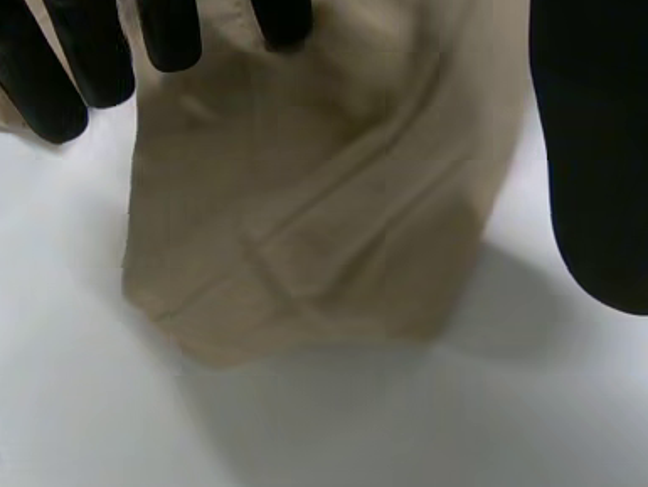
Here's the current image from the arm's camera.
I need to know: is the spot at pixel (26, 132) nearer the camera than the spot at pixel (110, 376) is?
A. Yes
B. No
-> B.
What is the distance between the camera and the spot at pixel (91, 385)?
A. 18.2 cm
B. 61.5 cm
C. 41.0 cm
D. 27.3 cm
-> A.
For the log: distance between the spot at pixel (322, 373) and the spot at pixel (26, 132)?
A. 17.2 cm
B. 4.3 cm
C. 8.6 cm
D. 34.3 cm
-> A.
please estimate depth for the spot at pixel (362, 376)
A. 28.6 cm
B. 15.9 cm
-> B.
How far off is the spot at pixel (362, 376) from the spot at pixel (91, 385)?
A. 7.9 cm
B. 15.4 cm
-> A.
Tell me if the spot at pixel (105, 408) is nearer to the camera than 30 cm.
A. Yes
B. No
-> A.
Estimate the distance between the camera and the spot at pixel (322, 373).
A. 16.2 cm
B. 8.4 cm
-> A.
